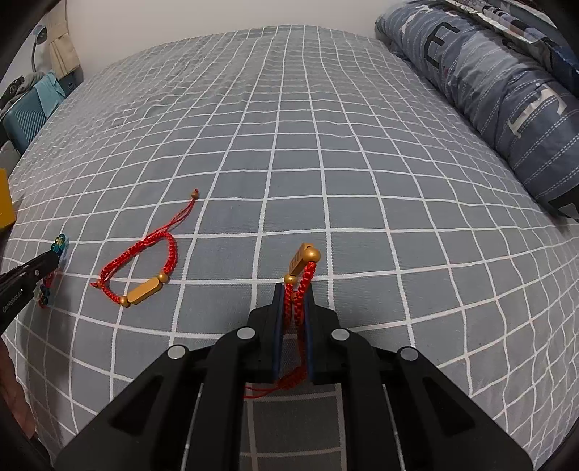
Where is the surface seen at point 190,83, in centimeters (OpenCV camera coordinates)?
(-23.1, -33.3, 36.4)

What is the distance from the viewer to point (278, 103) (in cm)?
30.2

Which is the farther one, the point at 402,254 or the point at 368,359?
the point at 402,254

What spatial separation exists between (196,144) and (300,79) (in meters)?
0.278

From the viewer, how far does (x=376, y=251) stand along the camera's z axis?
15.4 cm

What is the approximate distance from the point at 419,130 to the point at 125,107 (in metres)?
0.589

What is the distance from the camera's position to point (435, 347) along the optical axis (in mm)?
113

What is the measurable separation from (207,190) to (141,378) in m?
0.163

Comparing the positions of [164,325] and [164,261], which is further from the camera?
[164,261]

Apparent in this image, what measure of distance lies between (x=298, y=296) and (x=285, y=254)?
5.0cm

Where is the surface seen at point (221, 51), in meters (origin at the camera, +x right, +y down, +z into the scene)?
(-0.225, -0.558, 0.477)

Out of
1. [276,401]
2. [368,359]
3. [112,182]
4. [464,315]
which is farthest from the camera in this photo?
[112,182]

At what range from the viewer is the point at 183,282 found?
13.3 centimetres

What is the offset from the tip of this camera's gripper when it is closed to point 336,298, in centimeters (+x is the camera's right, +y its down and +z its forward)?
(2.4, 0.2, 0.4)

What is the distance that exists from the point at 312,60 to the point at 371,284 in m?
0.571

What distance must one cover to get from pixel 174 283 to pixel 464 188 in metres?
0.306

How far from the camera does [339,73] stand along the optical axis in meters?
0.403

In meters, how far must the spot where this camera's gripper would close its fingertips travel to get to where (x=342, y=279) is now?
0.033

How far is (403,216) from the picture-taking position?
17.5 cm

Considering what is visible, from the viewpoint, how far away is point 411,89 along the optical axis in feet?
1.330

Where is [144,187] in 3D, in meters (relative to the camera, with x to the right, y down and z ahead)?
(-0.155, -0.050, 0.186)

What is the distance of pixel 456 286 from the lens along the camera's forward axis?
0.449ft

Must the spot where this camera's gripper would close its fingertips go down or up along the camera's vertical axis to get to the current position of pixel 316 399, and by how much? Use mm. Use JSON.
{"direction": "down", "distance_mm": 53}

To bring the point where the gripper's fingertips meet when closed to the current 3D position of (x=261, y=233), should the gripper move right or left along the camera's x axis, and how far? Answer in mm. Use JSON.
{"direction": "left", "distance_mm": 26}

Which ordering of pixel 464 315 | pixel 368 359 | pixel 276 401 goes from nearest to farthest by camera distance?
pixel 368 359 → pixel 276 401 → pixel 464 315

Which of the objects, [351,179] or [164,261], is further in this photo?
[351,179]

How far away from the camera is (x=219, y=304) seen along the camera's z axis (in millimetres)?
127
